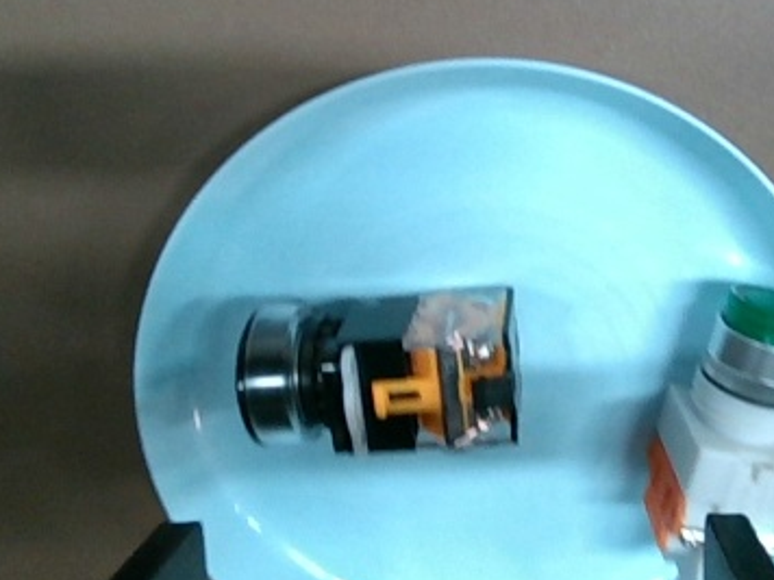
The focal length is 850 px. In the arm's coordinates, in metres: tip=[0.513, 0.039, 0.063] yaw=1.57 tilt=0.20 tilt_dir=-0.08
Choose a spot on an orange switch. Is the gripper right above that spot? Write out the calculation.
Orange switch: at (381, 374)
Where the gripper would land: (472, 436)
Error right in the image: about -0.021 m
Error up in the image: about 0.015 m
Image right, in the arm's axes = (cos(yaw), sin(yaw)) = (cos(1.57), sin(1.57)) = (0.001, 1.000)
Image up, in the arm's axes = (-sin(yaw), cos(yaw)) = (-1.000, 0.001)
Move = error right * image right + error up * image up = -0.021 * (0.001, 1.000) + 0.015 * (-1.000, 0.001) = (-0.015, -0.021) m
New position = tip + move = (0.513, 0.039) + (-0.015, -0.021) = (0.498, 0.018) m
Distance to move = sqrt((-0.015)^2 + (-0.021)^2) = 0.026 m
Lined up (within 0.02 m)? 0.026 >= 0.02, so no
